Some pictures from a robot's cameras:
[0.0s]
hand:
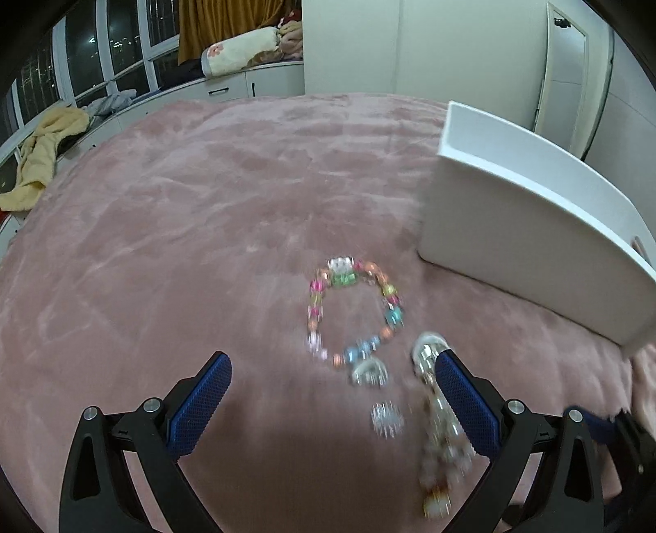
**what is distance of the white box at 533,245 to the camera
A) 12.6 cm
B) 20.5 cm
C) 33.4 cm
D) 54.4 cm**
A)

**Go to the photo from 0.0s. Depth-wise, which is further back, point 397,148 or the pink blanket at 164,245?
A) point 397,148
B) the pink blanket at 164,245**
A)

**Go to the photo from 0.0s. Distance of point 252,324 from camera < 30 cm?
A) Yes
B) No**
A)

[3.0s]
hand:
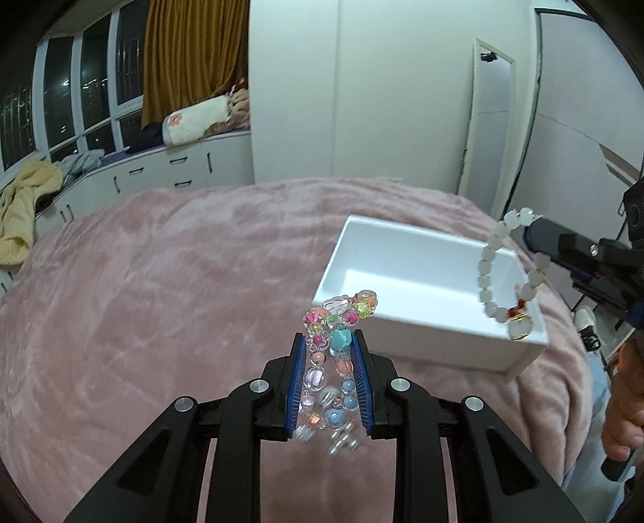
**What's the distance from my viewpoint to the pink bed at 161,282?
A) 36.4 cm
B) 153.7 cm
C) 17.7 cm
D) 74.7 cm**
A)

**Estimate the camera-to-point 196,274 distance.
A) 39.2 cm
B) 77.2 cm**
A)

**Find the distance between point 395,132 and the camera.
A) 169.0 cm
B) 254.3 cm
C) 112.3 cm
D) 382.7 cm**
C)

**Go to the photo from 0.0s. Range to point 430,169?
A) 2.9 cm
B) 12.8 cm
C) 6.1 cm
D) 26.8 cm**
D)

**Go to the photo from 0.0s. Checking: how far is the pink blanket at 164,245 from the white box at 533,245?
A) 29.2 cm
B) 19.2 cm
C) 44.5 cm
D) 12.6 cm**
A)

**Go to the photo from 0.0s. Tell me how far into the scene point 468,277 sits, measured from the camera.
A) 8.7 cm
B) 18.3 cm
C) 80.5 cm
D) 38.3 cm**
B)

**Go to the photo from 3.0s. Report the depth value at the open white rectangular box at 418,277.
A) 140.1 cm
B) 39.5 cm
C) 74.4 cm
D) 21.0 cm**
B)

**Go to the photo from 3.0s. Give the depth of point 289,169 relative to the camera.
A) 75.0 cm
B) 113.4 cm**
B)

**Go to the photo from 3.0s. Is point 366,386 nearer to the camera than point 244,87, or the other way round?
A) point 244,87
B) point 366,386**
B)

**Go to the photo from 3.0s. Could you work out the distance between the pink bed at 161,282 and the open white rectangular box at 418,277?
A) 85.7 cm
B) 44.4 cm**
B)

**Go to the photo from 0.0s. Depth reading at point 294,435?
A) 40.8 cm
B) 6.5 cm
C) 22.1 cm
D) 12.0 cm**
D)

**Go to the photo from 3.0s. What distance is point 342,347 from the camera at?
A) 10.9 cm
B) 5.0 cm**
A)

